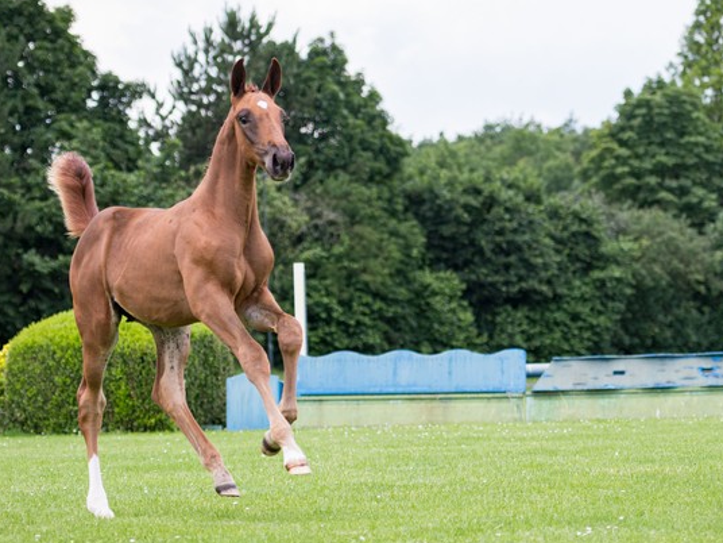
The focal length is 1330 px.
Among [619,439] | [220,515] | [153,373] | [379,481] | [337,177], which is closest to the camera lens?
[220,515]

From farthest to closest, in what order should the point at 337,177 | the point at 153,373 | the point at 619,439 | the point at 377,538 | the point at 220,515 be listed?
the point at 337,177, the point at 153,373, the point at 619,439, the point at 220,515, the point at 377,538

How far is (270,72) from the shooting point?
379 inches

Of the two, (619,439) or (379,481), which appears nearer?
(379,481)

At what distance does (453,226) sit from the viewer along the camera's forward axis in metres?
63.4

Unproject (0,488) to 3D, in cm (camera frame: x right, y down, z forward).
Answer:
(-326, 196, 1209)

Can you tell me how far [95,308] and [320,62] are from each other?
51.5m

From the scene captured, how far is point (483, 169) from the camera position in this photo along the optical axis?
226 feet

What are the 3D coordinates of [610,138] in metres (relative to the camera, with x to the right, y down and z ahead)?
(13.58, -7.25, 72.60)

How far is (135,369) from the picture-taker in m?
23.0

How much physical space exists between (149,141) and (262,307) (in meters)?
49.7

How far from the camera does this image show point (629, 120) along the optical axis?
71.4 metres

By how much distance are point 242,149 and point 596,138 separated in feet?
216

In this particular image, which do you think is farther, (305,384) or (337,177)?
(337,177)

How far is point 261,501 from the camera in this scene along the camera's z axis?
10.4m

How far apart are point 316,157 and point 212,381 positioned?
120 feet

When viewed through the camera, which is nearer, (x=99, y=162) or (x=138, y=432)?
(x=138, y=432)

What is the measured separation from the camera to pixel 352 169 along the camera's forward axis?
60068 millimetres

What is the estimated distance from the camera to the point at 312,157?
2355 inches

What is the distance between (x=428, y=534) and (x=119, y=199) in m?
42.1

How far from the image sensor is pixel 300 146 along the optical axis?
59.4 m

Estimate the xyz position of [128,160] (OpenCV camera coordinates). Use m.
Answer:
(-9.34, -4.47, 53.61)

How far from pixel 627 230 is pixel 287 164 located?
6082 centimetres
